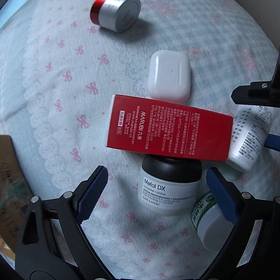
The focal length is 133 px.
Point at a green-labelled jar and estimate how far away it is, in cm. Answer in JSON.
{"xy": [211, 221], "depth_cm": 9.0}
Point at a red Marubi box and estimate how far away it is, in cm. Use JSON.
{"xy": [168, 129], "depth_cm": 9.2}
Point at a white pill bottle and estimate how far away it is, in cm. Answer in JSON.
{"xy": [250, 138], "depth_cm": 9.9}
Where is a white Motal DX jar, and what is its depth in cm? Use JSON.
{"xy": [168, 189], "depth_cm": 8.8}
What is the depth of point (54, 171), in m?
0.11
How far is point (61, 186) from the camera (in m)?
0.11
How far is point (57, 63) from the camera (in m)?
0.11
